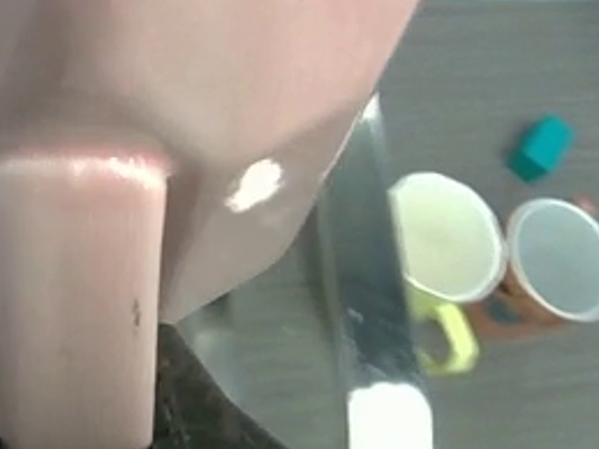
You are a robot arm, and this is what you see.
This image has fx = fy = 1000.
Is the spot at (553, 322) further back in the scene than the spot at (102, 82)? Yes
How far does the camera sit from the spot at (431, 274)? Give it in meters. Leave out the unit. 0.642
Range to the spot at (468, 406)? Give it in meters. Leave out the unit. 0.742
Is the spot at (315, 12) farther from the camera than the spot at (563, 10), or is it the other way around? spot at (563, 10)
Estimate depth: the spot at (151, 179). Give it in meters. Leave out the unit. 0.094
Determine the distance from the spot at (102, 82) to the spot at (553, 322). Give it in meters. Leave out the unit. 0.624
